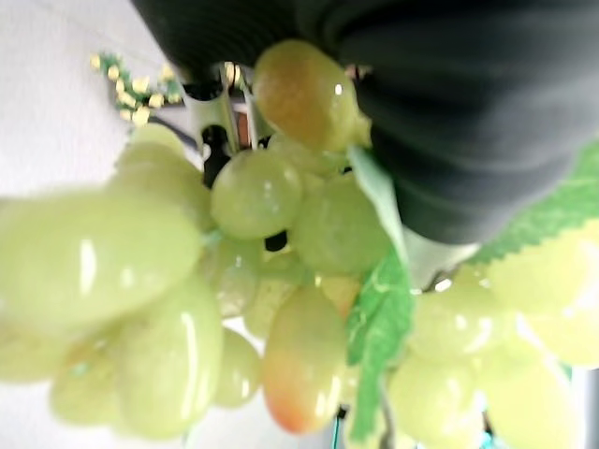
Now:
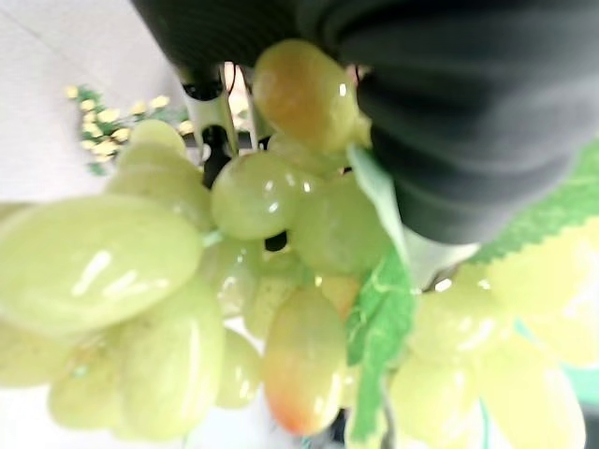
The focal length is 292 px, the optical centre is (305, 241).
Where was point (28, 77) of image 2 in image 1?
[55, 55]
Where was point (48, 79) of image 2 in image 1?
[72, 52]
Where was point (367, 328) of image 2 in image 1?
moved
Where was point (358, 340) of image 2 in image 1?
moved
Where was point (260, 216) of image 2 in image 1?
moved
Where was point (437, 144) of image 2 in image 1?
on the gripper
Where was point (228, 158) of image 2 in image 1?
on the gripper
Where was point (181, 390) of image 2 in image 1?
moved
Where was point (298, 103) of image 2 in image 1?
moved
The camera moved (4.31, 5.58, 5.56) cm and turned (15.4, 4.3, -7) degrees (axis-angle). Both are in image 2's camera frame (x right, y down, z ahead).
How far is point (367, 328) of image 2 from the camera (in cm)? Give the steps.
In image 1: it moved, so can't triangulate
Depth by eye: about 9.4 cm
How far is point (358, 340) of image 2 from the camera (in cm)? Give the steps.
In image 1: it moved, so can't triangulate
Depth by eye: about 9.6 cm
